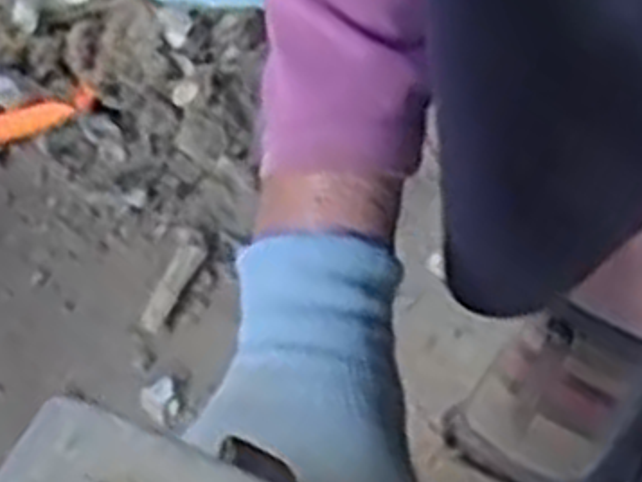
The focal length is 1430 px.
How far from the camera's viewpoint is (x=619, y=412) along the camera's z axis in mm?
551

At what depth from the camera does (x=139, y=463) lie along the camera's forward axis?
0.543 ft

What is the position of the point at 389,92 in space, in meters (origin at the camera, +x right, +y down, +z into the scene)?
(0.021, -0.046, 0.447)

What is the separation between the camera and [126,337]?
2.204 feet

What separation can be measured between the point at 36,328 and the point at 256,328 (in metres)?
0.27

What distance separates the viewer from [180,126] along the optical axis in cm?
75.3

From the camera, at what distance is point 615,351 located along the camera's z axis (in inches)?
21.74

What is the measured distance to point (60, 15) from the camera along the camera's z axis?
2.602 ft

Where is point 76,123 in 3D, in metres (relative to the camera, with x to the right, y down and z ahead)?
(-0.130, -0.063, 0.751)

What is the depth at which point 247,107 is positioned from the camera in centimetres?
76.5

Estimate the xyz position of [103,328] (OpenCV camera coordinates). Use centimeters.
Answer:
(-10.4, 4.2, 67.8)

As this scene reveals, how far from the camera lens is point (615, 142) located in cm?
45.5

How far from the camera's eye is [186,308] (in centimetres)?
67.8

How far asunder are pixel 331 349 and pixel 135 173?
1.112 feet

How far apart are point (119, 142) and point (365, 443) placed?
37.7cm
